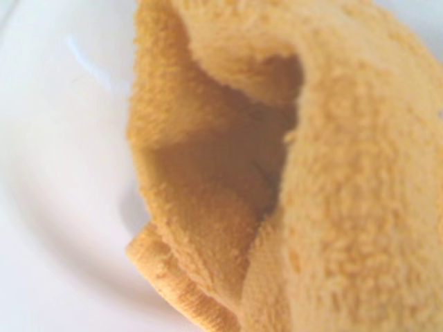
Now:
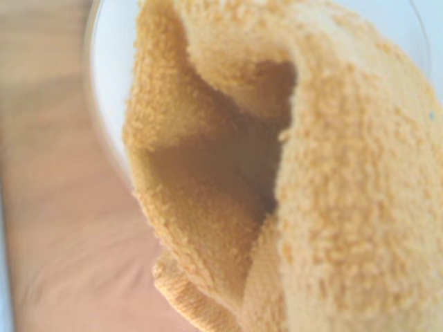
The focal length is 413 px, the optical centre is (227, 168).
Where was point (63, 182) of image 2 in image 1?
out of view
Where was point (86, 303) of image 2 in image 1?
out of view
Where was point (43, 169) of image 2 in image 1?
out of view
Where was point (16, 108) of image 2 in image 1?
out of view
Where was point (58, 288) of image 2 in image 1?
out of view
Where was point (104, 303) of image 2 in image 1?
out of view
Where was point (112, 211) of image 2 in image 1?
out of view
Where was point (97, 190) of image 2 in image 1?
out of view
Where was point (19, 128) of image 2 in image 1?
out of view
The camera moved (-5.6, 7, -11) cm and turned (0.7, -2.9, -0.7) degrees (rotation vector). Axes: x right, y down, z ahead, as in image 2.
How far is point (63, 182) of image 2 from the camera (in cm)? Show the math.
Match in image 1: out of view, so can't triangulate
Depth ≈ 27.3 cm
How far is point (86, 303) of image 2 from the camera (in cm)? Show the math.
Match in image 1: out of view, so can't triangulate
Depth ≈ 26.6 cm
